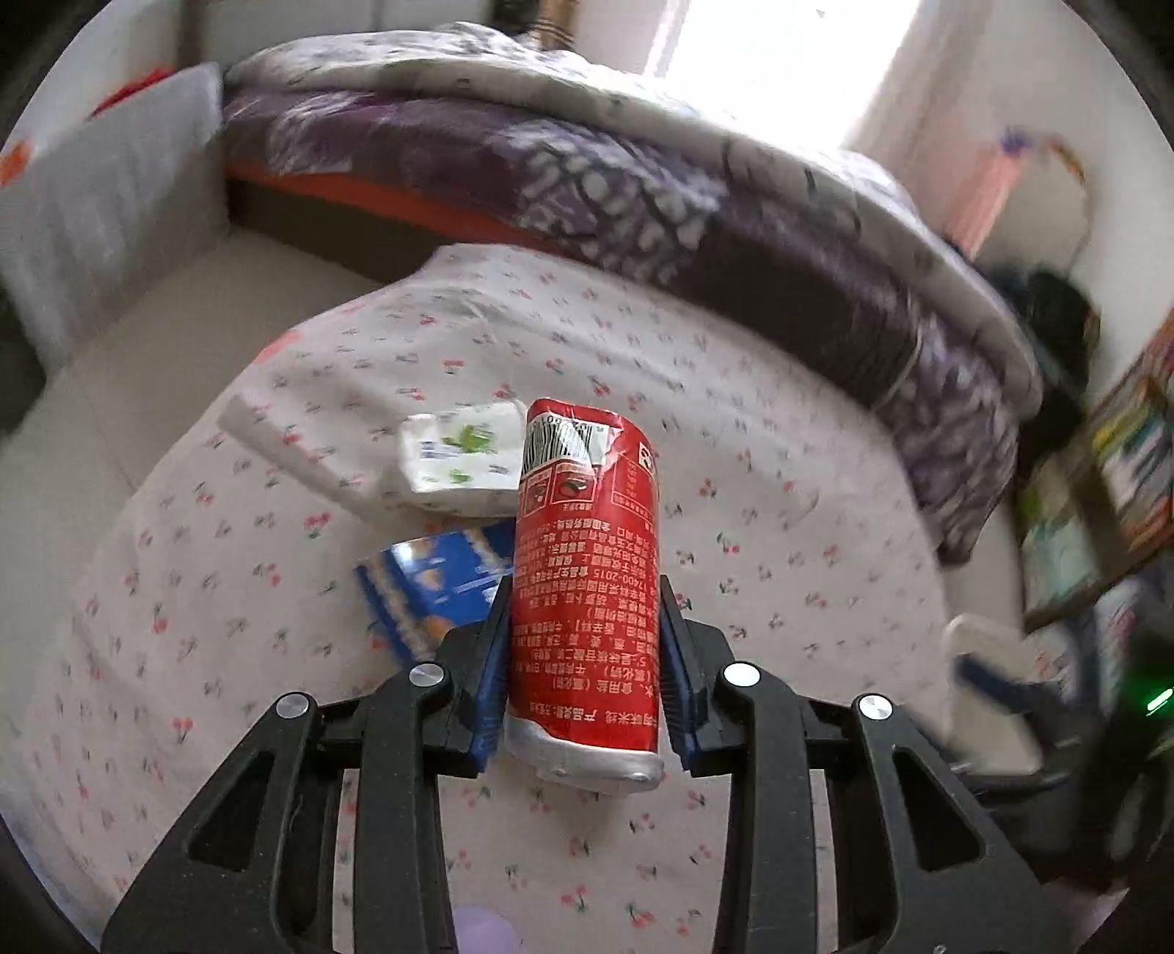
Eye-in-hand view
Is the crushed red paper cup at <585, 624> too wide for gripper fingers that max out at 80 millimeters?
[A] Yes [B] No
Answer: B
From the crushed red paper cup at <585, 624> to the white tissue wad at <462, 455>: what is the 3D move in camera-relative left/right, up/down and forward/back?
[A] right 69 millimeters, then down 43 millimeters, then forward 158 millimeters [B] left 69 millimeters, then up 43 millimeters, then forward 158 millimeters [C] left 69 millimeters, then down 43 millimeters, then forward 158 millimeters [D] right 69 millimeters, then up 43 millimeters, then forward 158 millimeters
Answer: B
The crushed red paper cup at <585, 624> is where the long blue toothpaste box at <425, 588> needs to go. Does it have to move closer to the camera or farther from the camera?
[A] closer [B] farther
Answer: A
